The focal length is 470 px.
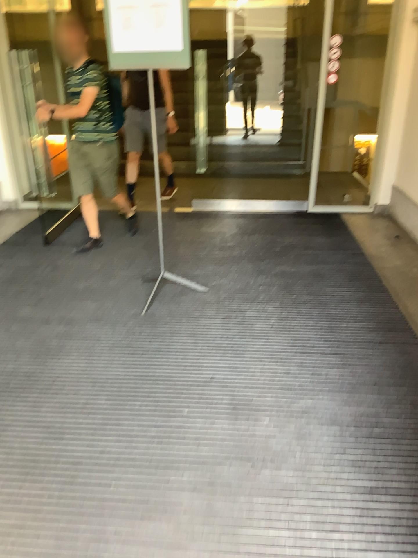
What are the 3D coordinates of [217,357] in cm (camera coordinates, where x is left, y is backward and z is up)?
(-5, -249, -45)

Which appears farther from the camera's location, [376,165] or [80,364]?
[376,165]

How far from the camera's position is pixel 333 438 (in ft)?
6.38

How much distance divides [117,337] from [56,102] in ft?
7.37

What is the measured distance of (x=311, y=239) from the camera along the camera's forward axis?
4.11 metres

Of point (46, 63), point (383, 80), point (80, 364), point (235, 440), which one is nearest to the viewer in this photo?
point (235, 440)

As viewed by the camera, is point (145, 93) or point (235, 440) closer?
point (235, 440)

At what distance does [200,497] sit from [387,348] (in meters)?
1.38

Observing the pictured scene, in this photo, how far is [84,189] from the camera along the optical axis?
3865 millimetres

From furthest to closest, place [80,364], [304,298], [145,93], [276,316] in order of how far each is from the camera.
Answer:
1. [145,93]
2. [304,298]
3. [276,316]
4. [80,364]

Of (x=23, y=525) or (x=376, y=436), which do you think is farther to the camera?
(x=376, y=436)

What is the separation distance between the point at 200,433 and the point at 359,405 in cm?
74

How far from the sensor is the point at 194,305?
3.03 metres

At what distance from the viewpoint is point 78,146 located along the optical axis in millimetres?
3785

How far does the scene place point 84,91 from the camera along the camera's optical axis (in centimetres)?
372

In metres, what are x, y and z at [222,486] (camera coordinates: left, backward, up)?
(-0.05, -1.74, -0.79)

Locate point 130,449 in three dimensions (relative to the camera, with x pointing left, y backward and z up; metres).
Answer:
(0.32, -1.90, -0.72)

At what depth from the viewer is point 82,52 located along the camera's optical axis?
135 inches

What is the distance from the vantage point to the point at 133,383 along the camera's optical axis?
2299 mm

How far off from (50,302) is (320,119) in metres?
3.18

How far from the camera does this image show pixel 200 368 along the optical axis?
241 cm

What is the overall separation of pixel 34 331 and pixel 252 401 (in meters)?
1.39

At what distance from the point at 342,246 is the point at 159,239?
1663 millimetres
